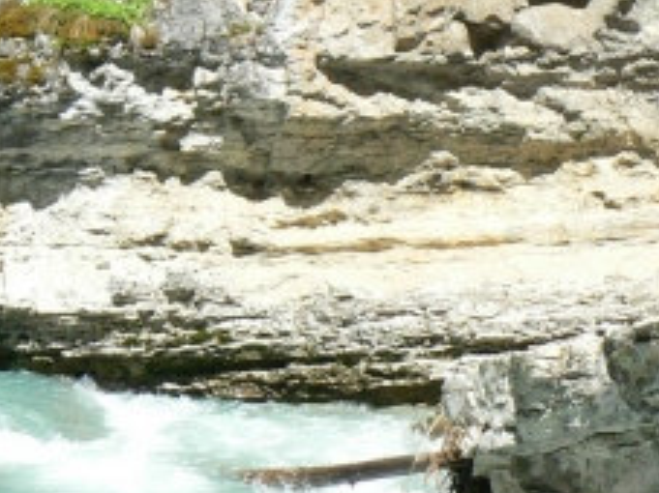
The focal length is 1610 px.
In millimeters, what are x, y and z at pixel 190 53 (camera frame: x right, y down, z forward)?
(-1300, -1824, 15442)

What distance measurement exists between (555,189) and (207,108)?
3.38 m

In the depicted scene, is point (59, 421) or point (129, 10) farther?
point (129, 10)

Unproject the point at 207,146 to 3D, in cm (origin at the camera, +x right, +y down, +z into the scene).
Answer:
(-114, -95, 1545)

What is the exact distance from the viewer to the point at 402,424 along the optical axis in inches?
497

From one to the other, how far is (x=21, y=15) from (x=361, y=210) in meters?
3.72

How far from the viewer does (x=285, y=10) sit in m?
15.6

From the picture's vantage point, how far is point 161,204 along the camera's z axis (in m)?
15.4

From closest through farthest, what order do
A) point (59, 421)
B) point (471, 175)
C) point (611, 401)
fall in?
point (611, 401) < point (59, 421) < point (471, 175)

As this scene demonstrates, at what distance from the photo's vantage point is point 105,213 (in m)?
15.3

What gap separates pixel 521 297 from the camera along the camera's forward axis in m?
13.6

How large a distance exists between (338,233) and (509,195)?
65.4 inches

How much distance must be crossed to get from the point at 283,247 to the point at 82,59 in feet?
8.53

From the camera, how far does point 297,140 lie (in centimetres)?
1544

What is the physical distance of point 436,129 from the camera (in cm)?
1533

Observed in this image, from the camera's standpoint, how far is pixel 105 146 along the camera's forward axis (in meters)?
15.5

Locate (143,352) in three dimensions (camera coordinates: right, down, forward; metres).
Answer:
(-1.63, 0.94, 14.59)

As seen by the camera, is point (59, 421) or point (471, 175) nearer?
point (59, 421)

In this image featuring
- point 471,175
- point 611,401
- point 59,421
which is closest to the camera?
point 611,401

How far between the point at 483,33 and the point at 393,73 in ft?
3.12

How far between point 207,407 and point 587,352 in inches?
275

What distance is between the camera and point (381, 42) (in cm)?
1537
